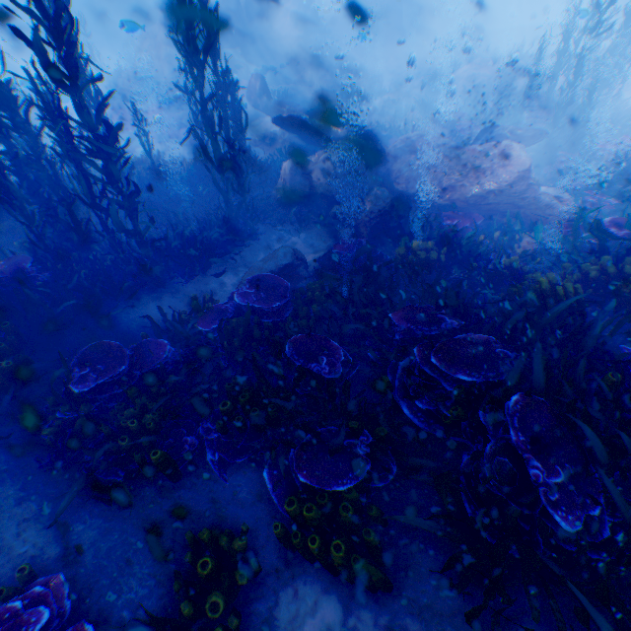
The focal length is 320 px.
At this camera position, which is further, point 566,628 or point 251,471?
point 251,471

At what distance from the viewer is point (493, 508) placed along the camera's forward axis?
2902mm

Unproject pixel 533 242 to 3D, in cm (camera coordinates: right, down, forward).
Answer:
(548, -184, 792)

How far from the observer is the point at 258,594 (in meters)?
3.38

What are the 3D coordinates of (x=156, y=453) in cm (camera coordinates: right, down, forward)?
(-202, 174, 400)

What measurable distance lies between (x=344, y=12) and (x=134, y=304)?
5053 cm

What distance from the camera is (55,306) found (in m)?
6.92

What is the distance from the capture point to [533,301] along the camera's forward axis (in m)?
4.71

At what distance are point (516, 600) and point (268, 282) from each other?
604 centimetres

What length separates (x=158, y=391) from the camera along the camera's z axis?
16.9 feet

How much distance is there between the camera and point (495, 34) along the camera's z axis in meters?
44.5

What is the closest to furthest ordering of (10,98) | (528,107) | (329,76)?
(10,98), (528,107), (329,76)

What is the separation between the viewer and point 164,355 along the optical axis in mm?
5770

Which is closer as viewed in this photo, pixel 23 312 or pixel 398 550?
pixel 398 550

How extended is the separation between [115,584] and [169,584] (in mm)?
604

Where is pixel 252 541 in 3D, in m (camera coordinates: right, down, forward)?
(-0.74, 2.68, 3.74)

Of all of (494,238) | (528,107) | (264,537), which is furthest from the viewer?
(528,107)

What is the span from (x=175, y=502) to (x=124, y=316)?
4.73m

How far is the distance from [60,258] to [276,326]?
5.45 meters

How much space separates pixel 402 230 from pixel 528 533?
7.52 metres

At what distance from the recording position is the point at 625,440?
2.65 meters

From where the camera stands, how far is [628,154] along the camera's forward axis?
11820mm

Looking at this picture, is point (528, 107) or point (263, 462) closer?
point (263, 462)
